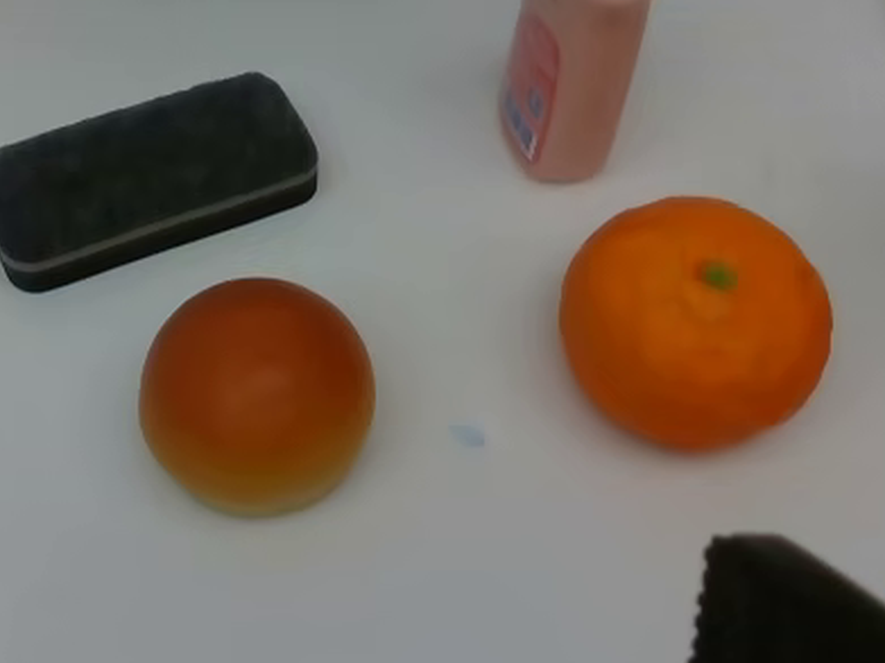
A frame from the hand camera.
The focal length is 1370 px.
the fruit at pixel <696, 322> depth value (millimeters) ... 350
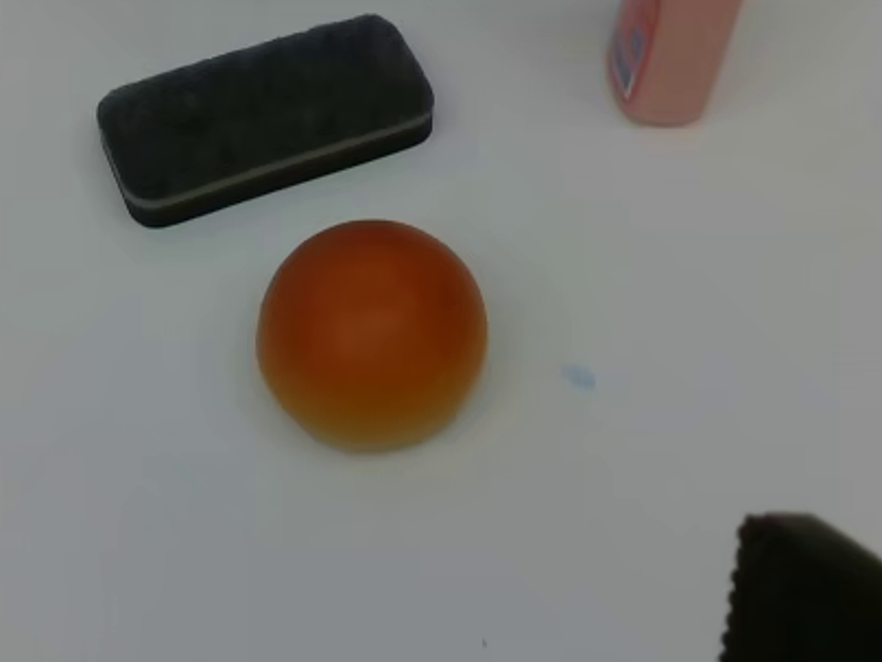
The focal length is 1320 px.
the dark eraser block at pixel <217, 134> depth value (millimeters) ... 445
